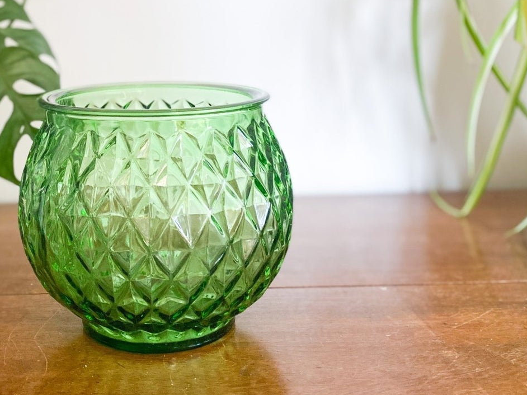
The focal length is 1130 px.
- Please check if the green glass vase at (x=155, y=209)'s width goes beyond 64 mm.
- yep
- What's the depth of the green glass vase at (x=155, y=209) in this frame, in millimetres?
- roughly 564 mm
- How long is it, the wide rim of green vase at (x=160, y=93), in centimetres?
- roughly 13.2 cm
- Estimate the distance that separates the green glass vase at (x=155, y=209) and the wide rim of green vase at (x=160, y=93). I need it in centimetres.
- roughly 12.1 cm
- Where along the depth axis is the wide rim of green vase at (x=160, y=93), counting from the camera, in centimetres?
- roughly 67.2 cm
